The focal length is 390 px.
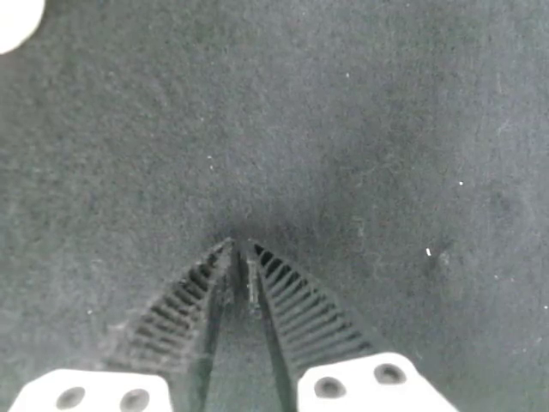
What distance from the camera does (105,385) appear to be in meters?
0.074

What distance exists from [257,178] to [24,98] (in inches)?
2.98

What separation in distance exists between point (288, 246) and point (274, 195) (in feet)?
0.062

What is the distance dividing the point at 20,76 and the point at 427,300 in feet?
0.522

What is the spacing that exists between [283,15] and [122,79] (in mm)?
57

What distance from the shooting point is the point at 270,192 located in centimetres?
13.5

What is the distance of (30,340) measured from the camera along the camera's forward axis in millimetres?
122

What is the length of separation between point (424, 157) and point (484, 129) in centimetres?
2.8

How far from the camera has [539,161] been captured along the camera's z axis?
15.7 centimetres

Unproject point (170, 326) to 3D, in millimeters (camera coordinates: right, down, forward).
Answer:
(-23, 29, 91)

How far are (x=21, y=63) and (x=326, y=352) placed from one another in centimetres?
12.0

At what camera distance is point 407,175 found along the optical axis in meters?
0.146

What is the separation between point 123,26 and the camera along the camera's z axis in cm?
12.3

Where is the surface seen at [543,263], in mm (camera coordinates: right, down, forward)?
(112, 26, 160)

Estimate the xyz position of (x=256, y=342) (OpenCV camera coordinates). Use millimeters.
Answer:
(-4, 48, 131)

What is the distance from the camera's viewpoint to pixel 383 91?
142 mm

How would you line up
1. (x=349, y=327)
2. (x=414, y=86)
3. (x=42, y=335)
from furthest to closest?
(x=414, y=86) > (x=42, y=335) > (x=349, y=327)

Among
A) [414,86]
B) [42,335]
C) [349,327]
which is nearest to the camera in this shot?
[349,327]

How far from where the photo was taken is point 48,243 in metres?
0.122

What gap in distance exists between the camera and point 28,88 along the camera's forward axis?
11.9 cm

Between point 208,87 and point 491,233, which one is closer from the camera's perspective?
point 208,87

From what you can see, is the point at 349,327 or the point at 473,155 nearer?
the point at 349,327

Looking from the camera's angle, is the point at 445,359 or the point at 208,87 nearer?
the point at 208,87
